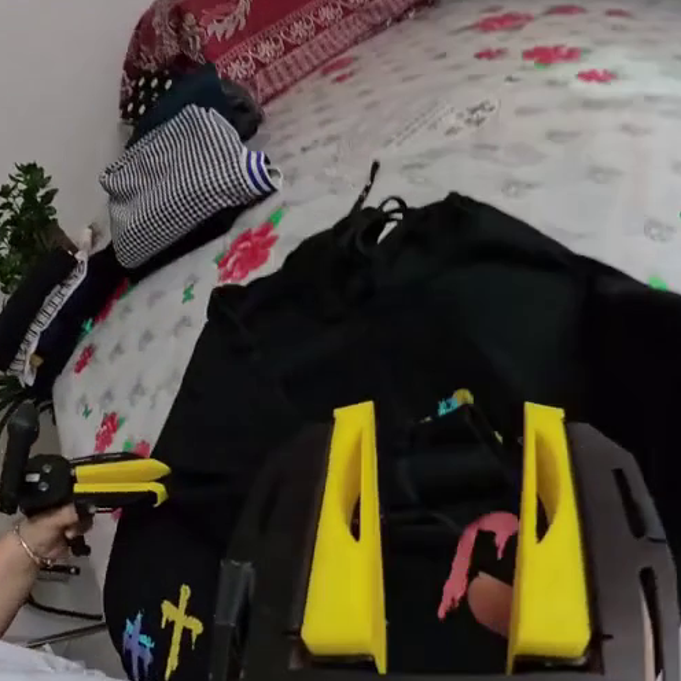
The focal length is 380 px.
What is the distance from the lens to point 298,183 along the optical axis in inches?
29.68

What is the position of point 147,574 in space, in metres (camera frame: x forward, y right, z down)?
(0.400, -0.258, 0.273)

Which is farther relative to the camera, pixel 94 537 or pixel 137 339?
pixel 137 339

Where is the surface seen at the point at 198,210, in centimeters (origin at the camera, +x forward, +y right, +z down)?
(76.5, -29.5, -26.8)

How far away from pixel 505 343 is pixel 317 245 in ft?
0.912

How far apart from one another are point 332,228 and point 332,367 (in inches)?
7.32

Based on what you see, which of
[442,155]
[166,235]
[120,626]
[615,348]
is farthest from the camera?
[166,235]

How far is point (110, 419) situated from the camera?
0.664m

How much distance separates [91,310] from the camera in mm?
963

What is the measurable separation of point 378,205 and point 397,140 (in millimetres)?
208

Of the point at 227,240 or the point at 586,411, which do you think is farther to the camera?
the point at 227,240

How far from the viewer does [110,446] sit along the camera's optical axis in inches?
24.38

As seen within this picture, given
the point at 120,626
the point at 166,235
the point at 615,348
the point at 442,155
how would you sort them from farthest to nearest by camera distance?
1. the point at 166,235
2. the point at 442,155
3. the point at 120,626
4. the point at 615,348

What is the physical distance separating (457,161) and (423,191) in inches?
3.29

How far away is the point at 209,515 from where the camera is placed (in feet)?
1.268

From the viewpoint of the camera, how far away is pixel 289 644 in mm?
53

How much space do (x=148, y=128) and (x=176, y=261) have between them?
16.98 inches

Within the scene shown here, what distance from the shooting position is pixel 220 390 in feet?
1.541

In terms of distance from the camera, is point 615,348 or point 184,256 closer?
point 615,348

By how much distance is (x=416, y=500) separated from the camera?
0.275 m

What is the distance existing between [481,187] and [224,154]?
522 millimetres

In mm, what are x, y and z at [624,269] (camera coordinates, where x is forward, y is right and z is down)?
(325, 284, -87)

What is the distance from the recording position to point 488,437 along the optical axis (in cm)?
27.6
